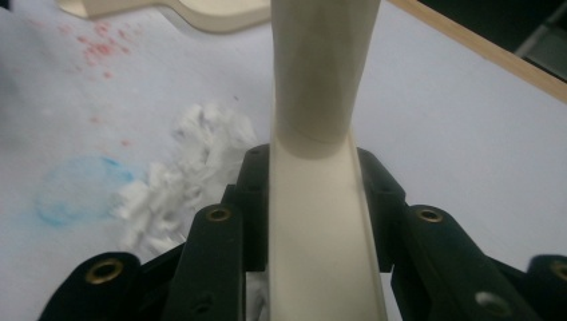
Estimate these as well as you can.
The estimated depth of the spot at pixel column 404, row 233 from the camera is 7.1cm.
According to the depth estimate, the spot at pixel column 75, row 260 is 14.1cm from the camera.
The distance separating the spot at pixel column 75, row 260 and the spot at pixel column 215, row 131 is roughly 10.6cm.
